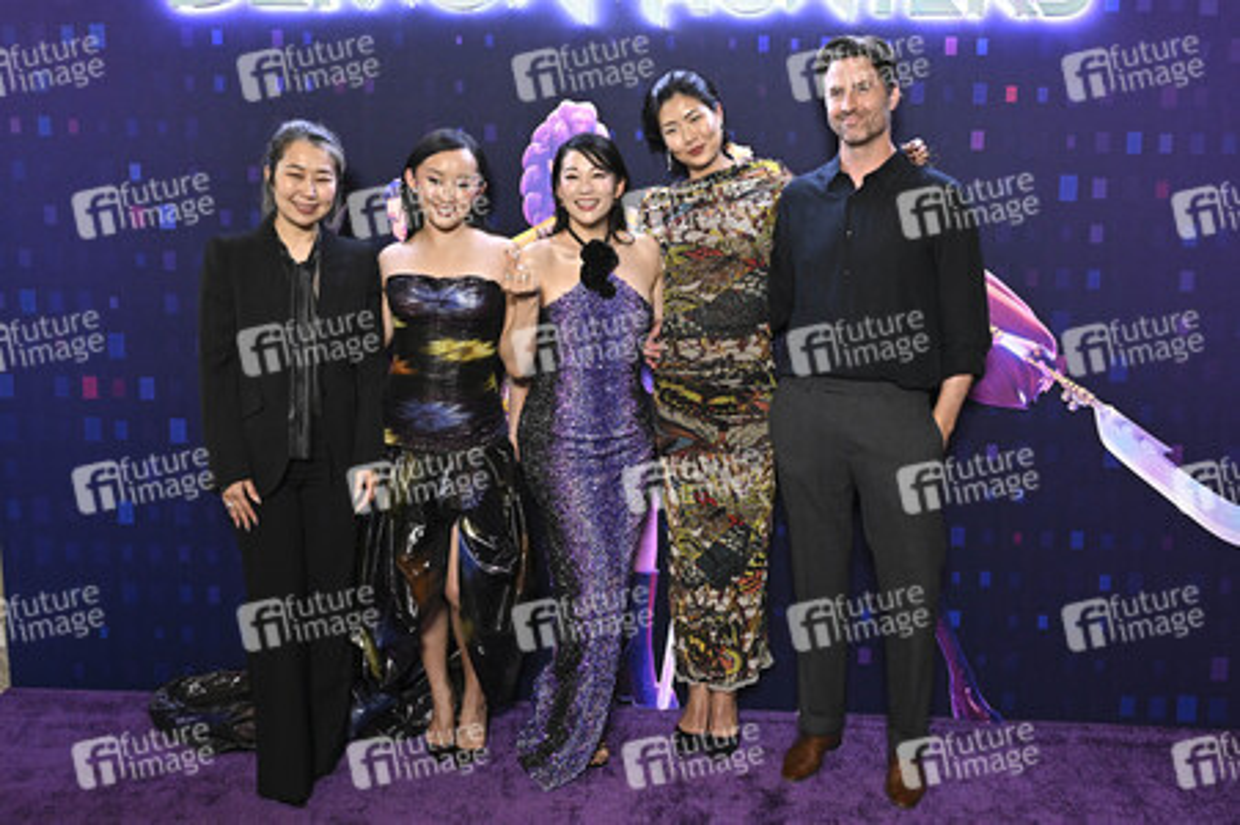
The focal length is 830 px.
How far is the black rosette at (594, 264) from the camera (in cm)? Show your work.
Edges: (563, 230), (612, 297)
Physical size: about 19.5 cm
Size in the image = sqrt((612 - 563)^2 + (297 - 230)^2) = 83 px
Distance from the camera = focal length * physical size / size in the image = 830 * 19.5 / 83 = 195.0 cm
